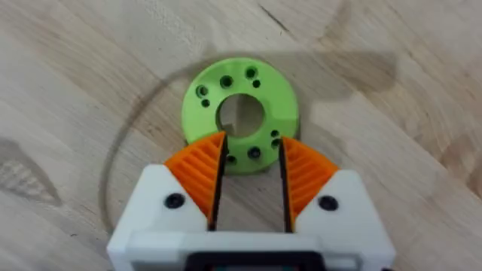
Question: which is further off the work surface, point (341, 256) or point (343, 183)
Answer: Point (341, 256).

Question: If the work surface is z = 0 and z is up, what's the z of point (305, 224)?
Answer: 13.0 cm.

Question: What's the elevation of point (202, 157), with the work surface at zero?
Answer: 8.3 cm.

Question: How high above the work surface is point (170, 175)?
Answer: 10.2 cm.

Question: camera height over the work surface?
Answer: 22.1 cm.

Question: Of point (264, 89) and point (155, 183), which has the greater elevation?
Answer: Point (155, 183).

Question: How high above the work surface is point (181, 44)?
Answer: 0.0 cm.

